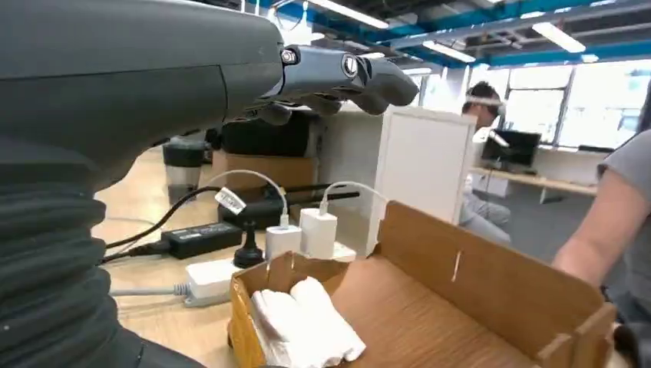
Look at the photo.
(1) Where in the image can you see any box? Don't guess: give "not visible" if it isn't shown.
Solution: column 460, row 300
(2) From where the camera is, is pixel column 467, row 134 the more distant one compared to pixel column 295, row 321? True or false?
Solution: true
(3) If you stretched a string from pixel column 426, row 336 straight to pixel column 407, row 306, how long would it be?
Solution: That's roughly 1.3 in.
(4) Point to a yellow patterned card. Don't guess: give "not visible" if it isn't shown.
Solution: not visible
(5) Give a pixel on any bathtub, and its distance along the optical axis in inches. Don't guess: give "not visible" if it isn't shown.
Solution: not visible
